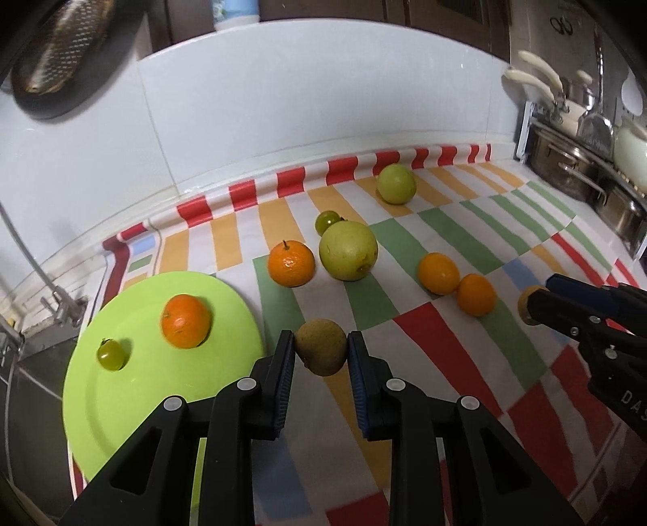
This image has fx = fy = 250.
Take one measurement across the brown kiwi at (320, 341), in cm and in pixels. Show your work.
Physical size ≈ 2.9 cm
Opposite edges: (320, 318), (322, 375)
Size in pixels = sqrt((322 - 320)^2 + (375 - 318)^2) = 57 px
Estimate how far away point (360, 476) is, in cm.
10.9
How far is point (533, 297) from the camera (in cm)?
10.4
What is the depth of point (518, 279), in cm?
19.4
